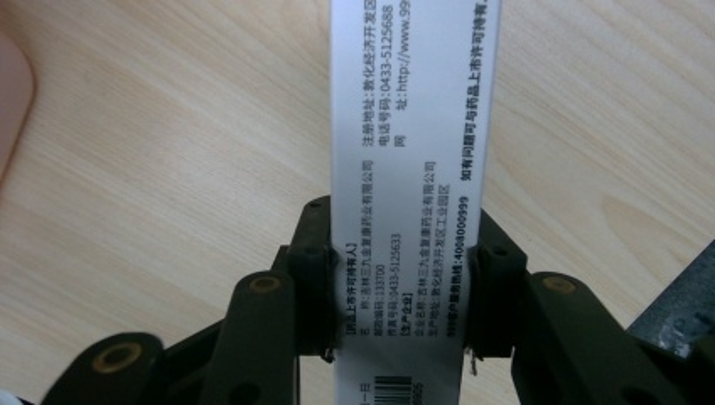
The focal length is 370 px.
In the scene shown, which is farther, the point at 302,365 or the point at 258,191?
the point at 302,365

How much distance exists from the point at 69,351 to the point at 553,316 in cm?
23.3

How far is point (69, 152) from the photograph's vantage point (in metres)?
0.162

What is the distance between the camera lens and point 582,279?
0.178 m

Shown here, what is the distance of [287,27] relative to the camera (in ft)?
0.484

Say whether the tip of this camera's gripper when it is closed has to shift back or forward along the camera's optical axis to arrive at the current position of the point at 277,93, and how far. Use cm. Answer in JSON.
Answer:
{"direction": "forward", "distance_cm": 4.2}

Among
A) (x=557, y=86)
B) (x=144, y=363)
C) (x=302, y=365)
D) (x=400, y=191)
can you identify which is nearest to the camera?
(x=144, y=363)

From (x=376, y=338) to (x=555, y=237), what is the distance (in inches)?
4.97

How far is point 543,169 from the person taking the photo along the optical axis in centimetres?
16.4

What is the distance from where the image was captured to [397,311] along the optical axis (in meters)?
0.082

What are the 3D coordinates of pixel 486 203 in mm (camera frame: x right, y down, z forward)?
(59, 1, 168)

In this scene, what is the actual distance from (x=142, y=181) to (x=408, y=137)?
143 mm

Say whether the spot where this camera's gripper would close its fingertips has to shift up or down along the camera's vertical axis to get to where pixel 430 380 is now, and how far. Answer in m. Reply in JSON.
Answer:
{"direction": "down", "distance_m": 0.036}

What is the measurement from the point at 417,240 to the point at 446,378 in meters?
0.037

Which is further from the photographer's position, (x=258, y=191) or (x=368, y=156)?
(x=258, y=191)

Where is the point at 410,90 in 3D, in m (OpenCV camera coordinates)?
(0.010, -0.021, 0.069)

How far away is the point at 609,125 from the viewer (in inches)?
6.23

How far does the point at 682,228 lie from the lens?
0.171 m

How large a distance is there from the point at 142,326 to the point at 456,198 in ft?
0.602

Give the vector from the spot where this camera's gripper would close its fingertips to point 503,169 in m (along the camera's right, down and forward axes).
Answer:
(0.057, -0.021, 0.051)

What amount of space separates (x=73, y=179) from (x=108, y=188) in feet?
0.052

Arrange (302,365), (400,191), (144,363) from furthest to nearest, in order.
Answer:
(302,365) > (400,191) > (144,363)

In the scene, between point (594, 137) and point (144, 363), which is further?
point (594, 137)

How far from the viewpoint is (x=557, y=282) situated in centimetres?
7.1

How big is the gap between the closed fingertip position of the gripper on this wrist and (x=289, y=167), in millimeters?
68

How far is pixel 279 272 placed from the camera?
0.247ft

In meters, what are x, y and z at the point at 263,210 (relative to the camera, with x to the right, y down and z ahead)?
(-0.043, 0.004, 0.169)
